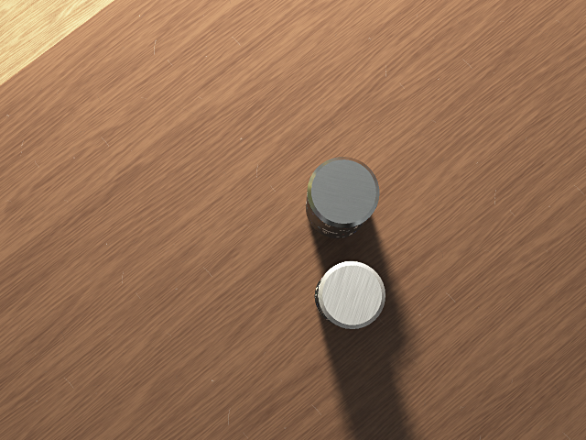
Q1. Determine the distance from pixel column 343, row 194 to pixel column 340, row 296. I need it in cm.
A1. approximately 10.3 centimetres

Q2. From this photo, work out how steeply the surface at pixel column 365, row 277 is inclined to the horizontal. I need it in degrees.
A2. approximately 0 deg

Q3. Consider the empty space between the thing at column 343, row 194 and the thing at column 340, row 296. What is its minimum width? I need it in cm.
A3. approximately 3.5 centimetres

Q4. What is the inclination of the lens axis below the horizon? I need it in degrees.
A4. approximately 82 deg

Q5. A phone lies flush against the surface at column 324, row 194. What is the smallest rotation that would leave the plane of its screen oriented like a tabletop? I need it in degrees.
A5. approximately 0 deg

